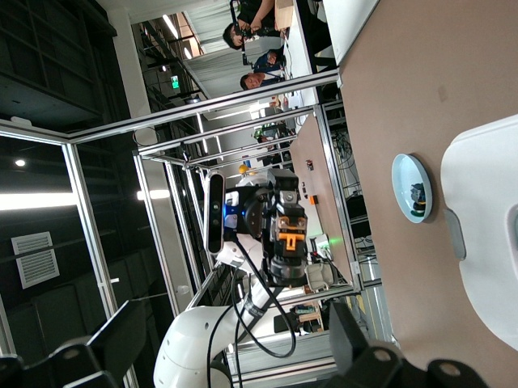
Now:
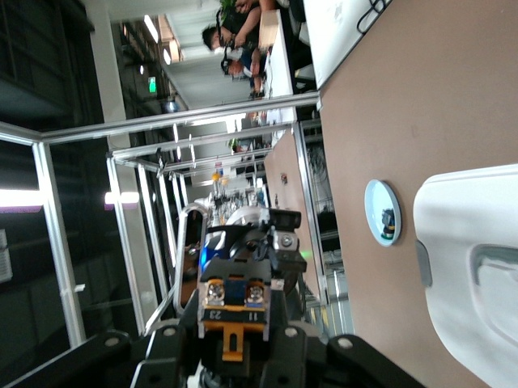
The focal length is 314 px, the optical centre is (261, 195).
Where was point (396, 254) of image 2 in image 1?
[429, 230]
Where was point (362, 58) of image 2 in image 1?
[380, 24]
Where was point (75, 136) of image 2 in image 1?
[101, 133]
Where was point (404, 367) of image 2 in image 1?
[444, 351]
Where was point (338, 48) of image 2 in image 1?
[355, 18]
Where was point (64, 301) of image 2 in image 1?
[101, 294]
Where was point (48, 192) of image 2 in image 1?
[80, 191]
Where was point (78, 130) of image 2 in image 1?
[104, 128]
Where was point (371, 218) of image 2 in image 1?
[400, 196]
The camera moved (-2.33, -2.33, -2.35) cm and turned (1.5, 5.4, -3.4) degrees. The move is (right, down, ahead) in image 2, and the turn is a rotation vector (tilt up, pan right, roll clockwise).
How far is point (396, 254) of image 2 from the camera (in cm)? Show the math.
Same point in image 1: (429, 230)
Lens distortion: small
Corrected for the turn = (429, 230) rotated by (-1.5, -5.4, 3.4) degrees = (391, 245)
Parallax in y = 245 − 254 = -9 px, too small to triangulate
Depth ≈ 83.7 cm
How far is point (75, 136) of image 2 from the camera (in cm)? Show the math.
Same point in image 1: (101, 133)
Lens distortion: small
Corrected for the turn = (101, 133) rotated by (-1.5, -5.4, 3.4) degrees = (67, 128)
Parallax in x = 67 − 75 = -8 px, too small to triangulate
Depth ≈ 123.6 cm
